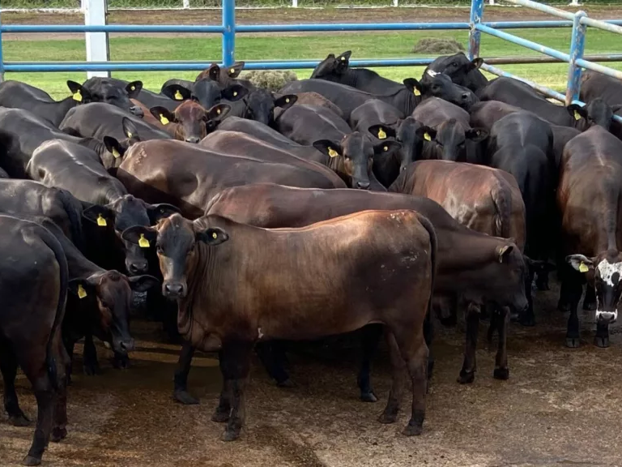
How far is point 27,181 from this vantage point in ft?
24.7

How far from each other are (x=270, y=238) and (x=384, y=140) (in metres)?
2.62

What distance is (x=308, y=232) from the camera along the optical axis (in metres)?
6.56

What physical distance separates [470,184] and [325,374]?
1.83 m

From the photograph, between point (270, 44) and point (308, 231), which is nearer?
point (308, 231)

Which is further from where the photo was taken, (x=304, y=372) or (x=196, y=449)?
(x=304, y=372)

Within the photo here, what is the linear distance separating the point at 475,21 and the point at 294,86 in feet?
8.55

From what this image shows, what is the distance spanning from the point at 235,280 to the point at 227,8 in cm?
635

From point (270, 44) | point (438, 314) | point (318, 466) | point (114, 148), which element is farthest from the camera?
point (270, 44)

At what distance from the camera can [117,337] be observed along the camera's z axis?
6.60 meters

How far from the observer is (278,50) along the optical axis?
2288cm

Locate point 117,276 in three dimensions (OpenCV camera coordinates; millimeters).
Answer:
(-1199, 268, 6570)

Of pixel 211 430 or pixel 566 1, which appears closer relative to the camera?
pixel 211 430

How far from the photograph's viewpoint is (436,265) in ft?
21.7

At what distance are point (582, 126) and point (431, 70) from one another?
2.16 meters

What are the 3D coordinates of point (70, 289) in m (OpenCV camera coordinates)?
(-1.48, 0.35, 6.53)

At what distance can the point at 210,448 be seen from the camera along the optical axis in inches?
245

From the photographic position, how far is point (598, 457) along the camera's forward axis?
626cm

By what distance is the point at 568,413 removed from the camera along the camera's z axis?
684cm

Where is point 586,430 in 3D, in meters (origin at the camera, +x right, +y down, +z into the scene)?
(1.69, 1.21, 6.60)

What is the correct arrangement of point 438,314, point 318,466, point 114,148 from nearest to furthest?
point 318,466 < point 438,314 < point 114,148

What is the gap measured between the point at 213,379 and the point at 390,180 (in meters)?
3.13

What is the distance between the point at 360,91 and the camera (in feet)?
39.1
